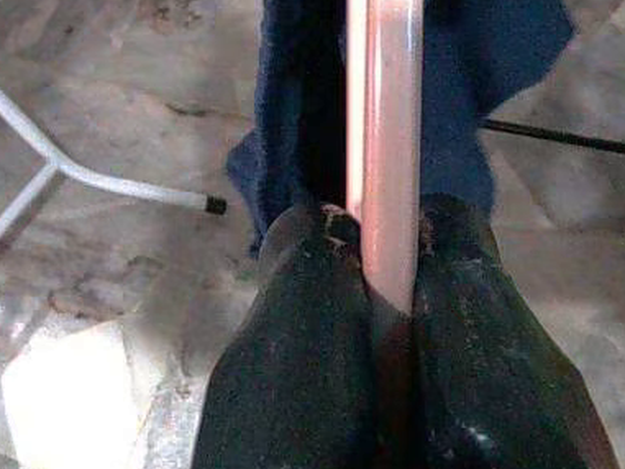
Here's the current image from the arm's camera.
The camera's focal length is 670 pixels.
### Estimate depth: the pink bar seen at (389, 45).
2.7 inches

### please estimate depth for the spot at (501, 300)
2.7 inches

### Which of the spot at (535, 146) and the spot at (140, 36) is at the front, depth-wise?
The spot at (535, 146)

